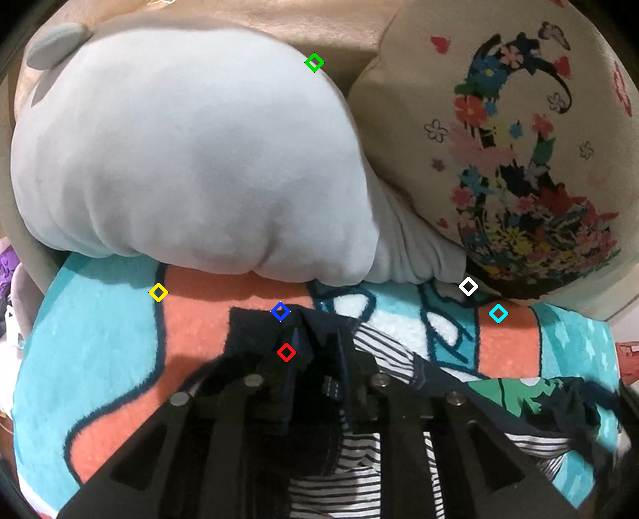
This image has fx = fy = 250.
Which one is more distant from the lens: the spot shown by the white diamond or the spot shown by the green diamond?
That would be the spot shown by the white diamond.
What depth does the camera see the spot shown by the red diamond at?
Close to 3.9 inches.
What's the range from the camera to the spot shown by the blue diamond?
I'd say 7.0 inches.
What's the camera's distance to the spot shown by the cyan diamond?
I'd estimate 8.5 inches.
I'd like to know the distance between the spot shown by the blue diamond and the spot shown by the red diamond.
Best guess: 3.2 inches.
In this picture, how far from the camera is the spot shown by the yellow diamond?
The spot shown by the yellow diamond sits about 6.7 inches away.
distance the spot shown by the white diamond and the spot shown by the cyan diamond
It's about 2.1 inches.
